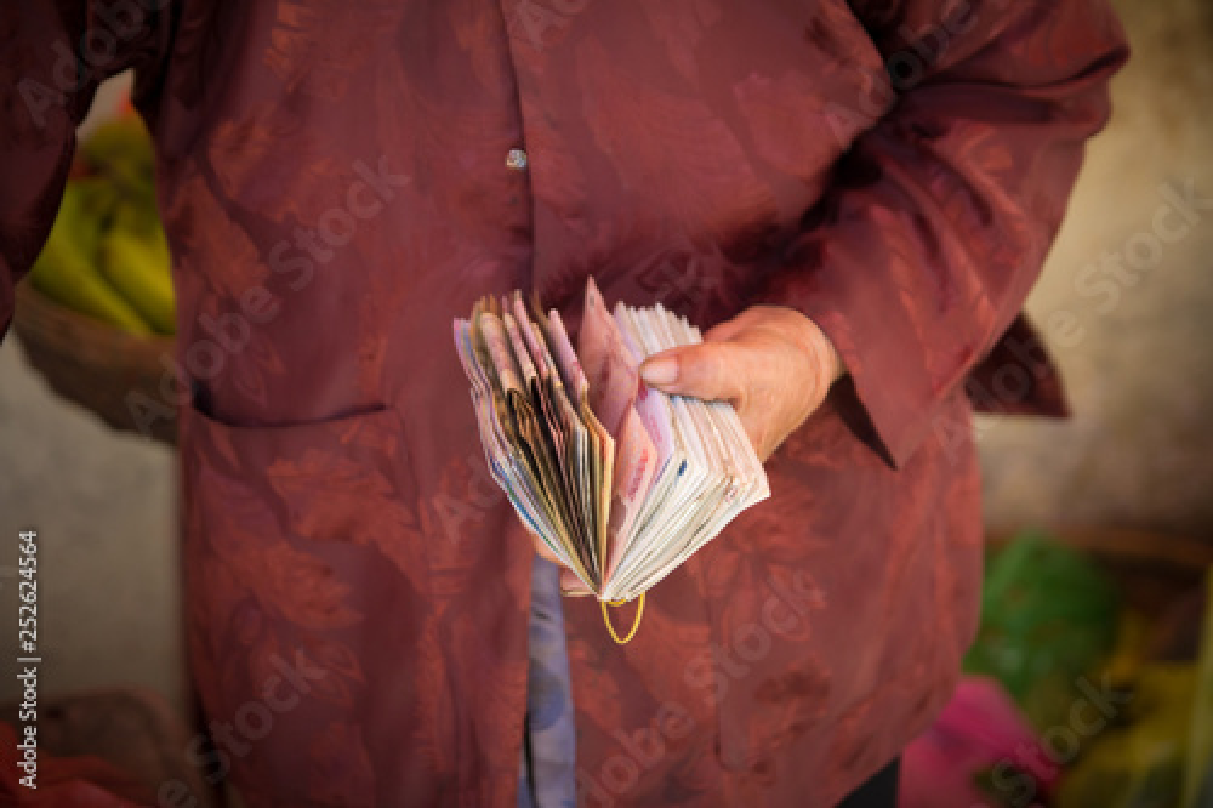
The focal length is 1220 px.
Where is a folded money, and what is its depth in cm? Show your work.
Location: (602, 440)
Endpoints: (481, 299), (699, 547)
Apparent size = √((699 − 481)² + (547 − 299)²) = 330 px
True size ≈ 12.3 cm
Distance = focal length × true size / apparent size = 1220 × 12.3 / 330 = 45.5 cm
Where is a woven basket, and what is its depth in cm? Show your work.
Location: (95, 362)
Endpoints: (18, 306), (175, 418)
Apparent size = √((175 − 18)² + (418 − 306)²) = 193 px
True size ≈ 13.1 cm
Distance = focal length × true size / apparent size = 1220 × 13.1 / 193 = 82.8 cm
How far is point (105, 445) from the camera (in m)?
1.180
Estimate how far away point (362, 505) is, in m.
0.587
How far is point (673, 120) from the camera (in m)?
0.561
